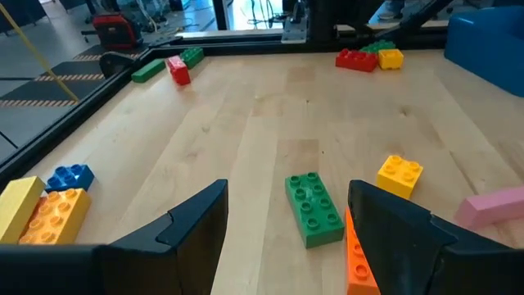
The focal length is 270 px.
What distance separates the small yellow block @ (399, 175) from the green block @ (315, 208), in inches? Roughly 3.4in in a straight line.
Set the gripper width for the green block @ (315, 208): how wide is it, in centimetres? Around 3.4cm across.
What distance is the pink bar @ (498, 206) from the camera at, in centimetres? The pink bar @ (498, 206) sits about 20.3cm away.
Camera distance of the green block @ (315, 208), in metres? Depth: 0.221m.
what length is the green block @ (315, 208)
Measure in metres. Looks like 0.066m.
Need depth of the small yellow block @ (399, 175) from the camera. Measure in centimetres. 24.0cm, roughly.
